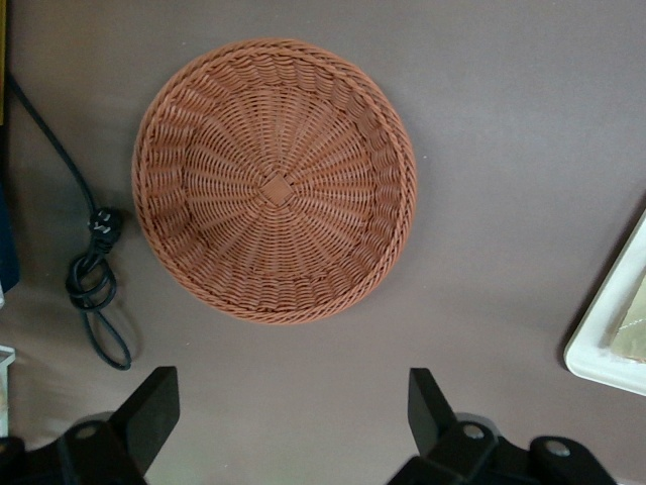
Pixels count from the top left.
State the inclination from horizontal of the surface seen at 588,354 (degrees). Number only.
1
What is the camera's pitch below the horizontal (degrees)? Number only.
73
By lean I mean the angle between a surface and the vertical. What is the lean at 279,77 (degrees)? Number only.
35
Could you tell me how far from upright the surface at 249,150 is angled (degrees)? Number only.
87
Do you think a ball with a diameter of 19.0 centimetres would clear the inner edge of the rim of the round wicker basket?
Yes
